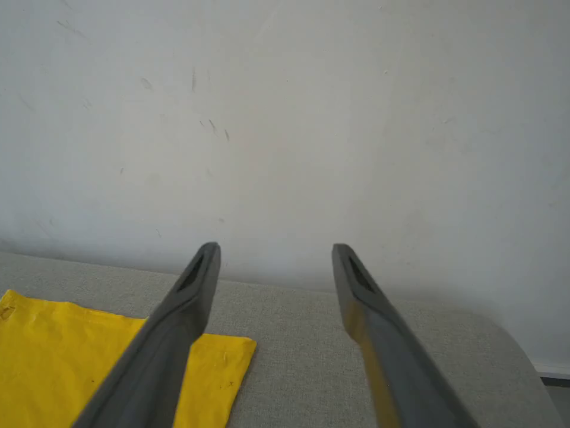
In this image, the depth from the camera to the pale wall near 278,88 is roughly 34.6cm.
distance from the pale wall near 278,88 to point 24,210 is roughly 56.6cm
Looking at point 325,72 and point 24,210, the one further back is point 24,210.
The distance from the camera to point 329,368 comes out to 33.0cm.
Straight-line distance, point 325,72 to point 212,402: 37.1cm.
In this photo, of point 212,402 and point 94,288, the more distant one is point 94,288.
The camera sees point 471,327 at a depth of 39.7cm.
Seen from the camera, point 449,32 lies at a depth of 28.9cm.
